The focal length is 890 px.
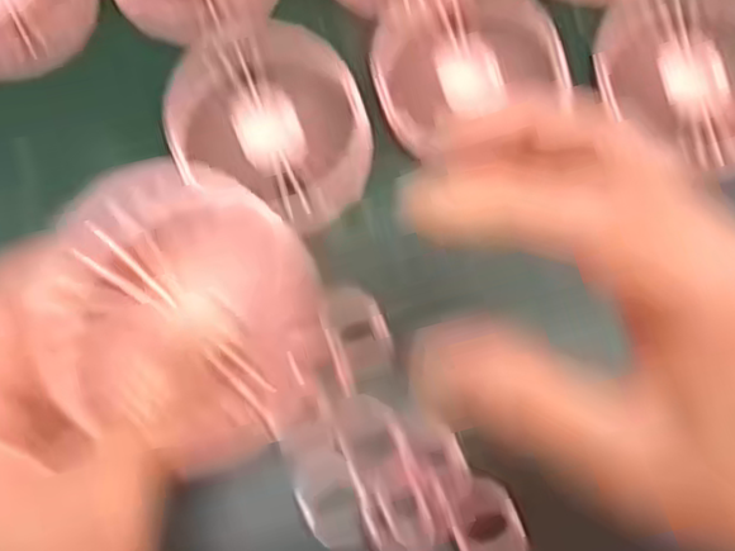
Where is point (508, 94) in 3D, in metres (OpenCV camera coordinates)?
(0.065, -0.084, 0.413)

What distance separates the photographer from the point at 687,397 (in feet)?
0.80

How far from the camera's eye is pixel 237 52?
1.329ft

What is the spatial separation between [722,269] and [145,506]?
0.17 m

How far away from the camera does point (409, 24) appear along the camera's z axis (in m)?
0.42

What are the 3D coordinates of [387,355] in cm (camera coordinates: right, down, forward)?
(0.8, 3.4, 39.0)

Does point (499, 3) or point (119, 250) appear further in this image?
point (499, 3)

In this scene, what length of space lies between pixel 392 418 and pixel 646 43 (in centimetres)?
21.6

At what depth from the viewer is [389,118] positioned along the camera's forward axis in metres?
0.41

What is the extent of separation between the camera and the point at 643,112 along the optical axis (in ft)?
1.38

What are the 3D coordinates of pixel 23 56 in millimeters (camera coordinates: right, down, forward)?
(-165, -105, 406)

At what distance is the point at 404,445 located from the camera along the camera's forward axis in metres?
0.38

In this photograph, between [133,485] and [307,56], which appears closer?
[133,485]

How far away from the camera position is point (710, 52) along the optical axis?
425 mm

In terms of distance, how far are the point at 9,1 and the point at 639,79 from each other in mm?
303

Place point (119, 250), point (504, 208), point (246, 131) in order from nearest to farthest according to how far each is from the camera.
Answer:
point (504, 208)
point (119, 250)
point (246, 131)

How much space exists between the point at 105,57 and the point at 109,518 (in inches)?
9.77

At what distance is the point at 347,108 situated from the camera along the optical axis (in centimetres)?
40.5

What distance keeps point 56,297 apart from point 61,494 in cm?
5.3

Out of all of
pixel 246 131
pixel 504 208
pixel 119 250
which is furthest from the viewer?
pixel 246 131

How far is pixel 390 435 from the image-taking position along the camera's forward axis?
1.237 feet

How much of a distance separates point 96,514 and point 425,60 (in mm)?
266

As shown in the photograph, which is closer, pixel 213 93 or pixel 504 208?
pixel 504 208
